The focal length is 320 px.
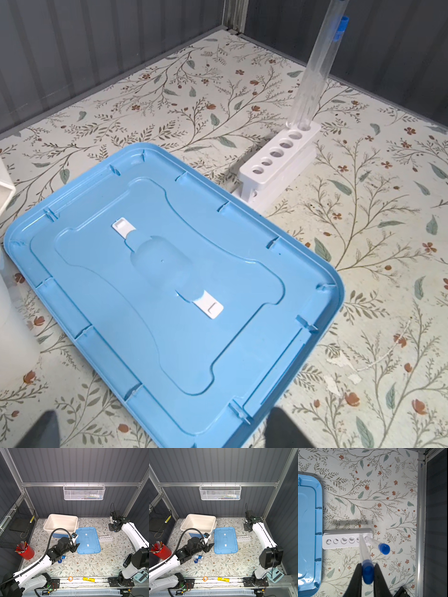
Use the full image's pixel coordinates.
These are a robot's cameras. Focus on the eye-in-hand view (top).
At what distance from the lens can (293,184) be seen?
1.534 feet

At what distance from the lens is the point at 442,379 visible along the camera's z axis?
33.3 centimetres

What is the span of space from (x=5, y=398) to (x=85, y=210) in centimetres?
21.6

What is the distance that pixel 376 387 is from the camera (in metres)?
0.32

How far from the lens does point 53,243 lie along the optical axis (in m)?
0.35

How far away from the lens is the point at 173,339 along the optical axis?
30.6cm

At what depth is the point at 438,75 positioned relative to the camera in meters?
0.62

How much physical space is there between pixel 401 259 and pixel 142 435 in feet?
1.10

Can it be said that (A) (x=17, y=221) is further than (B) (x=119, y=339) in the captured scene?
Yes

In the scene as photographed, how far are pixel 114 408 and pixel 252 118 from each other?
44.4 cm

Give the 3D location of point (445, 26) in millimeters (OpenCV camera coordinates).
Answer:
(328, -281, 585)

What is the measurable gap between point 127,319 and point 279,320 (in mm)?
154

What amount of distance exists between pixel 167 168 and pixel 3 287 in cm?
29.1

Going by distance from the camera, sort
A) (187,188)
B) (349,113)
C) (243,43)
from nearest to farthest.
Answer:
(187,188) < (349,113) < (243,43)

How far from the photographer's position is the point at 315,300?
1.178 ft

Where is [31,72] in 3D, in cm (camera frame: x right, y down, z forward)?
(-31.8, -23.4, 48.7)

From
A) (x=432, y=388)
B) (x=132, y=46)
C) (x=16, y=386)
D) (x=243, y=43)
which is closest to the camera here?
(x=16, y=386)

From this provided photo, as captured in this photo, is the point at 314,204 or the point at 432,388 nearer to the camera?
the point at 432,388

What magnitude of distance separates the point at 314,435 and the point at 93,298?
0.24 meters

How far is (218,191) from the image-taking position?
0.43 meters

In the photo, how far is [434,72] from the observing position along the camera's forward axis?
24.61 inches

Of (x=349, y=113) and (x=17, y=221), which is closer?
(x=17, y=221)

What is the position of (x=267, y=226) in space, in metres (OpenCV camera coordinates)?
(0.048, 0.004, 0.402)
